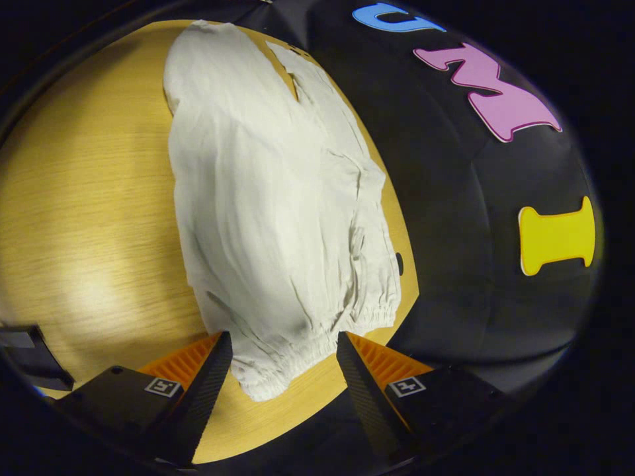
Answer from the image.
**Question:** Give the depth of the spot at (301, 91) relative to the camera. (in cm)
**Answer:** around 31.9 centimeters

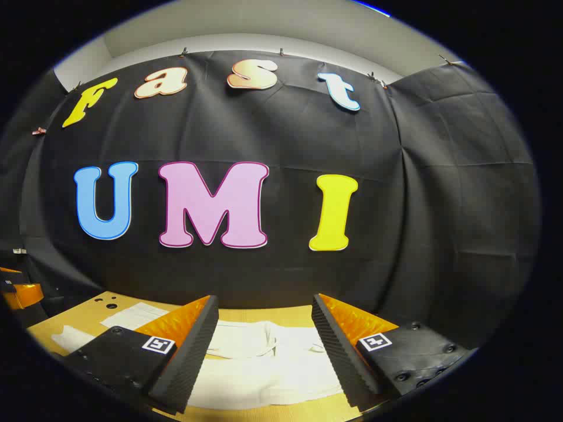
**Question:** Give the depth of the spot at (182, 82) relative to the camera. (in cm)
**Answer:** around 48.6 centimeters

